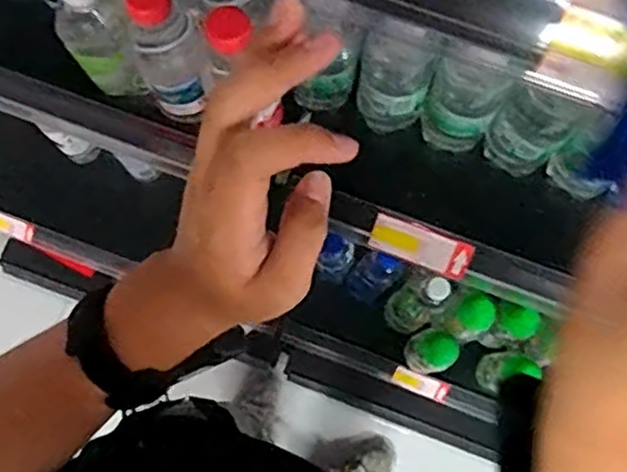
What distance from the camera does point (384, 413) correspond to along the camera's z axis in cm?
147.6

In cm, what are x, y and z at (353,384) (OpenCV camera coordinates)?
(8.7, 32.3, 148.1)

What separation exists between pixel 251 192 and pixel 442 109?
33.1 cm

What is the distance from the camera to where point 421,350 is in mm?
1078

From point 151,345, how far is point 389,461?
3.886 ft

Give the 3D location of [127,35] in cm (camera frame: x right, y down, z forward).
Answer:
(-15.3, -16.5, 54.6)

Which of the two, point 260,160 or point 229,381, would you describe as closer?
point 260,160

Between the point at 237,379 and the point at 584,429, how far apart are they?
4.091 ft

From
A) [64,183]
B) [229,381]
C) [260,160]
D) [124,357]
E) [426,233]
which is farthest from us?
[229,381]

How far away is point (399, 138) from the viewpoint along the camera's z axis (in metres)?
0.631

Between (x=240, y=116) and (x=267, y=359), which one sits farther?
(x=267, y=359)

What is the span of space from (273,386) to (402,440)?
29.8 cm

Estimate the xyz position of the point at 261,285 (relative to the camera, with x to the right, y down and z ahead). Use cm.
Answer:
(-2.4, 2.3, 30.7)

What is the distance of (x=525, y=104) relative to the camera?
513mm

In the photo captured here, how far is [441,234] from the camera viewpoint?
618mm

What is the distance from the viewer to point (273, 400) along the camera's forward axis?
1490mm

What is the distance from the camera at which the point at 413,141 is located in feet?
2.068

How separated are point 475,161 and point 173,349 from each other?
37.6 centimetres

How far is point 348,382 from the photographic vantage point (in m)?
1.481

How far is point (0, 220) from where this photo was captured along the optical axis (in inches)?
48.01

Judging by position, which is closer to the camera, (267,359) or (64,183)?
(64,183)

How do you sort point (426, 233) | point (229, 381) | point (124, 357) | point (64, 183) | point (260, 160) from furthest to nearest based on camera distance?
point (229, 381) → point (64, 183) → point (426, 233) → point (124, 357) → point (260, 160)

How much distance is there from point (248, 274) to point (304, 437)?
126.3cm
